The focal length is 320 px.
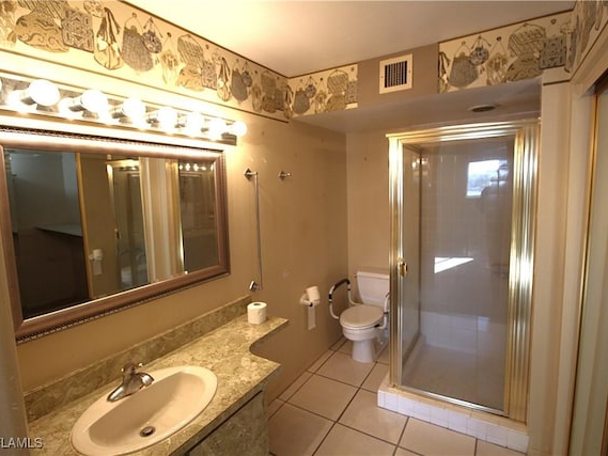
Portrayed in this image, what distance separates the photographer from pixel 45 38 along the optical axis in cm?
121

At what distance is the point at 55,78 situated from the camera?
48.9 inches

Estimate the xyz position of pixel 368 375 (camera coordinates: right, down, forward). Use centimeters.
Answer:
(56, 129, 277)

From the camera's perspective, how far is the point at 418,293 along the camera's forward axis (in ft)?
9.32

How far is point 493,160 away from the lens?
2484 mm

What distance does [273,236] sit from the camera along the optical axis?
2.38 metres

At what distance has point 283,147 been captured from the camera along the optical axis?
2.46 m

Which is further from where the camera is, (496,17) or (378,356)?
(378,356)

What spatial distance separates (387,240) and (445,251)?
23.0 inches

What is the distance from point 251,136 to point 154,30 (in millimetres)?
781

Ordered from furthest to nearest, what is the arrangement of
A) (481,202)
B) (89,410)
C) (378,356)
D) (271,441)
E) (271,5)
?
(378,356) > (481,202) > (271,441) > (271,5) > (89,410)

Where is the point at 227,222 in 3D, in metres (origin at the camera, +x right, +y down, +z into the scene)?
(-0.48, -0.03, 1.99)

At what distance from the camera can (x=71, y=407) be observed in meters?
1.25

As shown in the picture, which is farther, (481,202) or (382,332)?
(382,332)

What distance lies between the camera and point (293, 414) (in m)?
2.32

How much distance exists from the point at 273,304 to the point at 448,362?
1.62 m

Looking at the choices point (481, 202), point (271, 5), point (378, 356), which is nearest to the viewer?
point (271, 5)

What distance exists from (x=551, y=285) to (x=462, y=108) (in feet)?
4.49

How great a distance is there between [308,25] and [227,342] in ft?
5.75

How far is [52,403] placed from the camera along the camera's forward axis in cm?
123

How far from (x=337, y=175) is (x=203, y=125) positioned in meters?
1.69

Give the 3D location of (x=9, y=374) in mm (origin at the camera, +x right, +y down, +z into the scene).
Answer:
(-519, 258, 572)
